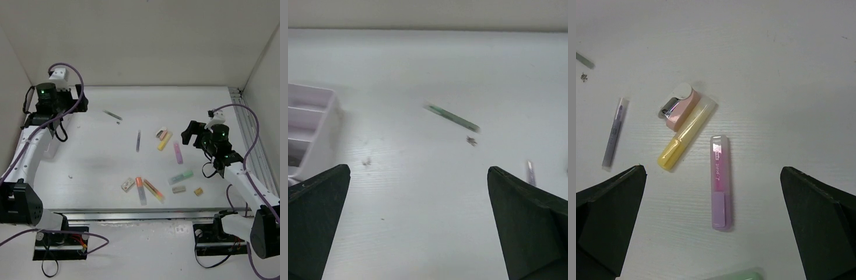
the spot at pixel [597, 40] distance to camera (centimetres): 43.7
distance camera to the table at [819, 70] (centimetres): 29.3
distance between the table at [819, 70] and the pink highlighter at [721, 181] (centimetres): 18.8
